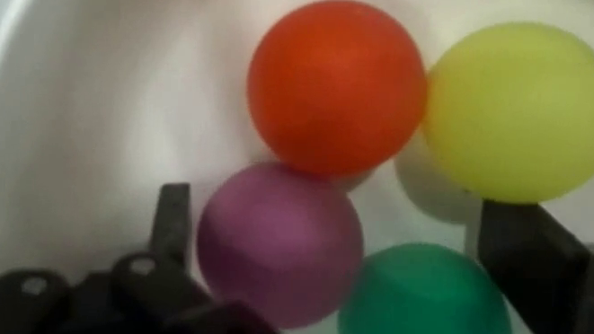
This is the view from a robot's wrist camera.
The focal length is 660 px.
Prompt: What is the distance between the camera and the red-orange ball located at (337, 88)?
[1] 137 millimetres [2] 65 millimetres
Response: [1]

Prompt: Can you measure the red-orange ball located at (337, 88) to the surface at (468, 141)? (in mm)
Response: 30 millimetres

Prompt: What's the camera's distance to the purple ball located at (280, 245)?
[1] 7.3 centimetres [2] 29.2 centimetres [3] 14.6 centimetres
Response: [3]

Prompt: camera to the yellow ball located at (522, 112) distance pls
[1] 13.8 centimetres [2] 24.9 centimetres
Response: [1]

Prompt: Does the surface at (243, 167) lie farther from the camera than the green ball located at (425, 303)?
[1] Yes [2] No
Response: [1]

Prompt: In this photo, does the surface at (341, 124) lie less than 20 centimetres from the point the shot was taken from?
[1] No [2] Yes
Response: [2]

